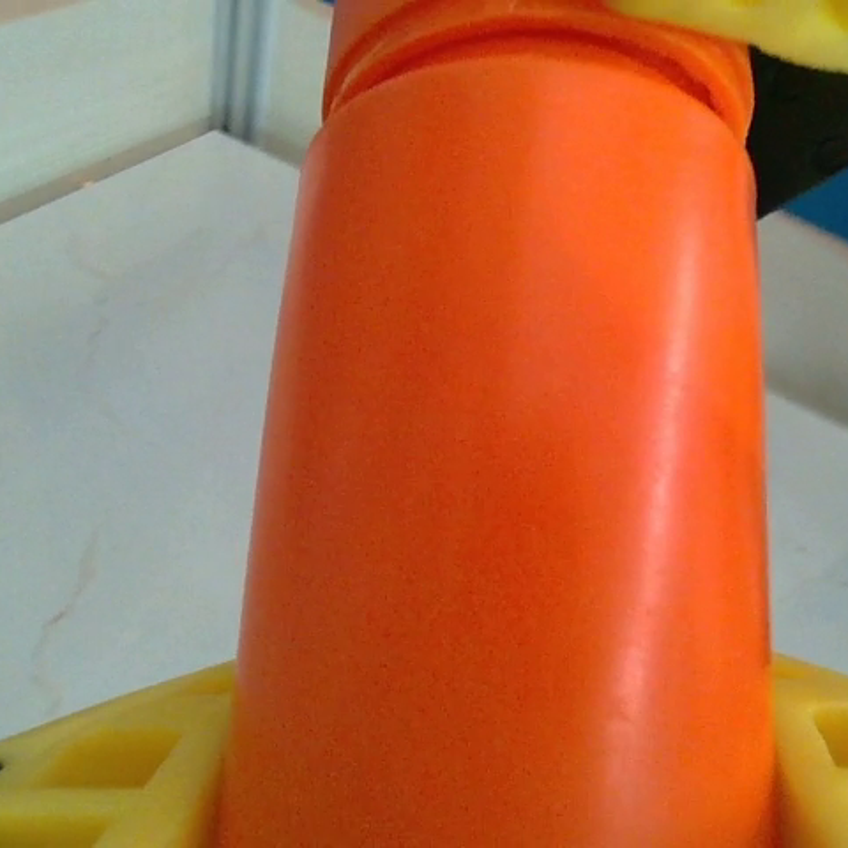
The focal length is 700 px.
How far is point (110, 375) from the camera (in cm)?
40.1
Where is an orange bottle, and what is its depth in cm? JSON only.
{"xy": [495, 442], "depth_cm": 5.5}
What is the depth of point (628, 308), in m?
0.058
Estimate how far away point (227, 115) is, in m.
0.661
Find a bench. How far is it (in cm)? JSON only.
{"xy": [73, 442], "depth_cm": 36.3}
